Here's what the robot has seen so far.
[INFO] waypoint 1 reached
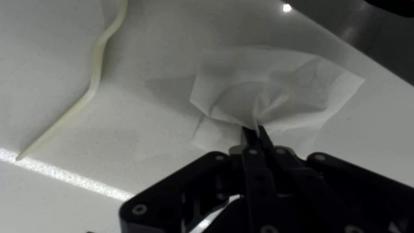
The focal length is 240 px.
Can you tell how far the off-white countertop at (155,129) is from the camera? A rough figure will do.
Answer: about 164 mm
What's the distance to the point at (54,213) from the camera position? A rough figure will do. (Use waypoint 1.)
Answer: about 162 mm
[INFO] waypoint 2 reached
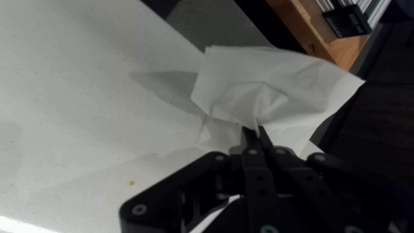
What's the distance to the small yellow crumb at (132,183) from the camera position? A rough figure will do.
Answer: about 152 mm
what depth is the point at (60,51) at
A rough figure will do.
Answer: about 125 mm
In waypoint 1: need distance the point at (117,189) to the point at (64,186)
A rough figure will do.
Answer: about 33 mm
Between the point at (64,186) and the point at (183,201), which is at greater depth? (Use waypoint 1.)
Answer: the point at (64,186)
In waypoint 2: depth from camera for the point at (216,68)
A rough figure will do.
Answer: about 155 mm
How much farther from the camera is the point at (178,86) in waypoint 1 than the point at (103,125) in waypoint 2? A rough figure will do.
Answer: 22 mm
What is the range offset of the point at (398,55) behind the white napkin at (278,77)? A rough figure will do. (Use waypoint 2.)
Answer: about 1192 mm
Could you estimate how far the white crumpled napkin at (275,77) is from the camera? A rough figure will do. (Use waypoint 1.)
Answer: about 161 mm
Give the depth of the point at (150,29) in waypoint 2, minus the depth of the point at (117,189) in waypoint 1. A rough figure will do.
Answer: -24 mm
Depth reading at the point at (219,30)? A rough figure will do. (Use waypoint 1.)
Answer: about 159 mm
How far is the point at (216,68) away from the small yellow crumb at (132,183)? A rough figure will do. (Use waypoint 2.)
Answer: about 92 mm
